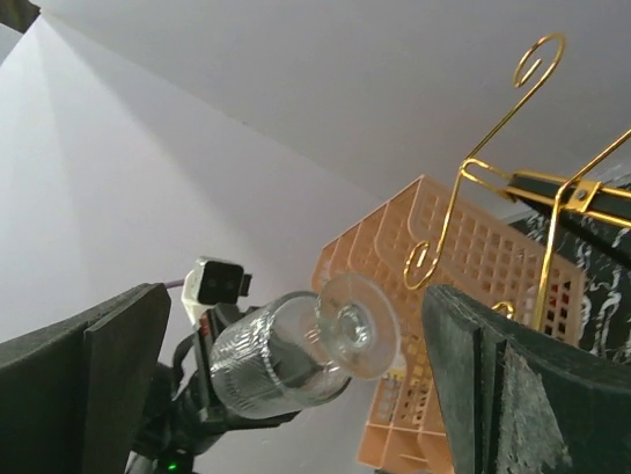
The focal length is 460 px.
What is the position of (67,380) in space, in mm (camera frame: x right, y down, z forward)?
(-48, 28, 87)

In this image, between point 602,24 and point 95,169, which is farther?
point 95,169

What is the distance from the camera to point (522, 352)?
84mm

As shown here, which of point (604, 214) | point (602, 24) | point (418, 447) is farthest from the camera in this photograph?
point (418, 447)

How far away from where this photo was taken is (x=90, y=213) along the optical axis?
0.822 m

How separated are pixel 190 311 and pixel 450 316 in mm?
329

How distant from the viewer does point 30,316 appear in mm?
757

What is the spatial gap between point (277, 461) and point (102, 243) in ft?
1.674

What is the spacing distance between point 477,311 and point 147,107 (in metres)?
0.910

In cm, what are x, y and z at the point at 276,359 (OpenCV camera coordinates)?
(-2.1, 6.6, 24.6)

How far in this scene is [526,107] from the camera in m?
0.630

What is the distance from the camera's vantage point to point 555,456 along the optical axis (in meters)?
0.068

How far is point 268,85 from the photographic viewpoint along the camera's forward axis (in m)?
0.817

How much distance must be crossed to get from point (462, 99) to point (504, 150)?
119 mm

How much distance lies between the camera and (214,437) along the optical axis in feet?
1.298

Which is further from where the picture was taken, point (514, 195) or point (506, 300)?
point (506, 300)

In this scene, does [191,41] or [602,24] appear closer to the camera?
[602,24]

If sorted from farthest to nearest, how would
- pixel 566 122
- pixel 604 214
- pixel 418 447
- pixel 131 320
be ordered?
pixel 418 447, pixel 566 122, pixel 604 214, pixel 131 320

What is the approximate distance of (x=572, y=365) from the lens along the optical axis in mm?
77

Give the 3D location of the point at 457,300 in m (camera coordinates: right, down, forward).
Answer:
(0.038, 0.017, 0.120)

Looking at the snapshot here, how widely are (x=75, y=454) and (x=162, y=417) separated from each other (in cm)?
34.3

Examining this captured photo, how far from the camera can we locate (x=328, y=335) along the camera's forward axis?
235 millimetres

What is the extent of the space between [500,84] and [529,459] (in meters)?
0.633
